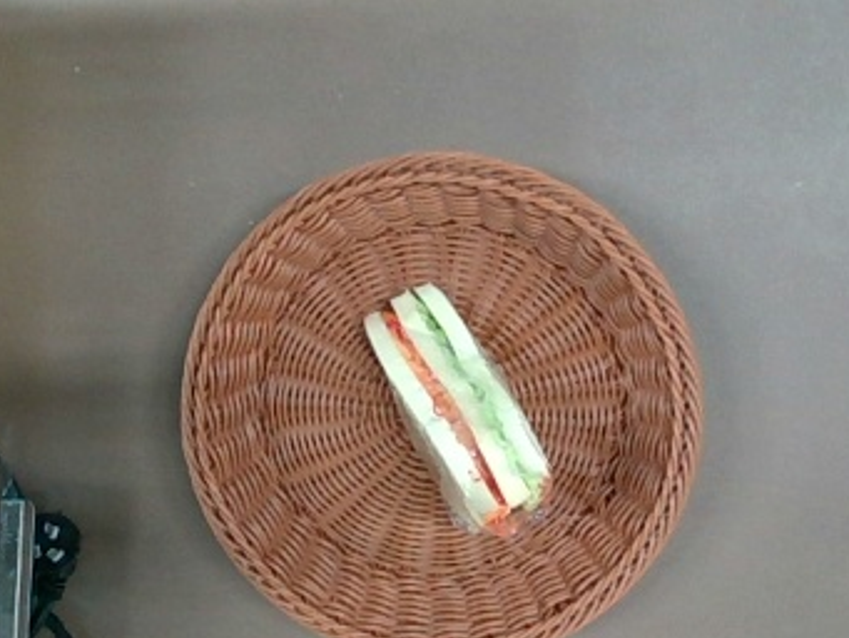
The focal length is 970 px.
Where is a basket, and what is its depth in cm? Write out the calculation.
Location: (282, 467)
Opposite edges: (180, 408), (700, 408)
Size in pixels = 700 - 180 = 520 px
True size ≈ 29.3 cm
Distance = focal length × true size / size in pixels = 970 × 29.3 / 520 = 54.7 cm
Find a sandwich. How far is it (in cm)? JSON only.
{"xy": [459, 409], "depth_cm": 50.3}
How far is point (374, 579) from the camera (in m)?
0.602
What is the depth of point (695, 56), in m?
0.547
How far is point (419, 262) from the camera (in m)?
0.570
